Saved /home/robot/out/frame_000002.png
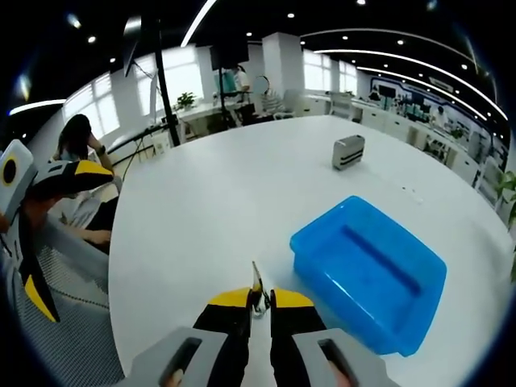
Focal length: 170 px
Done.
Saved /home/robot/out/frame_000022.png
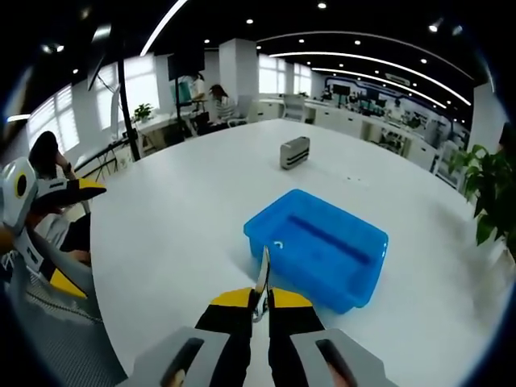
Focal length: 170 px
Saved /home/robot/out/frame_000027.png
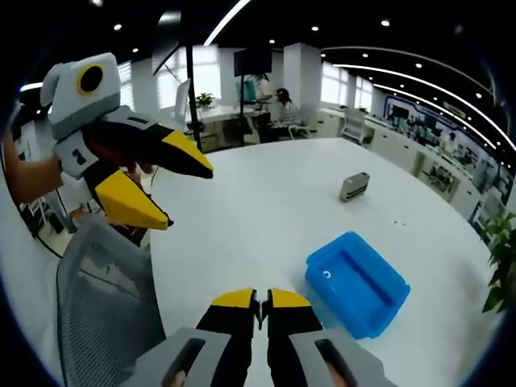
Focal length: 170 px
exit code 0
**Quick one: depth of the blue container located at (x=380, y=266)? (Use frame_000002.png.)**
From the lens, the blue container located at (x=380, y=266) is about 6.6 inches away.

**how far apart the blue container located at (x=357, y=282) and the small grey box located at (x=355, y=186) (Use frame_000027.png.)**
The straight-line distance between the blue container located at (x=357, y=282) and the small grey box located at (x=355, y=186) is 10.6 inches.

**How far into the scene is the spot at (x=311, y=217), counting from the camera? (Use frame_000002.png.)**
The spot at (x=311, y=217) sits 9.9 inches from the camera.

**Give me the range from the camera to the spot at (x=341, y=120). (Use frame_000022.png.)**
The distance from the camera to the spot at (x=341, y=120) is 81.7 inches.

